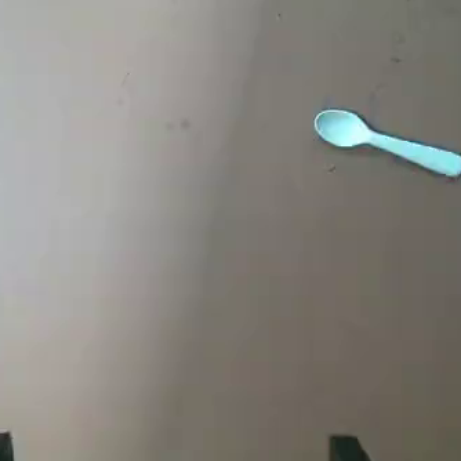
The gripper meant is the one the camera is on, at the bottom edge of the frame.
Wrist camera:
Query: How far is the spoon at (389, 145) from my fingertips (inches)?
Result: 17.5 inches
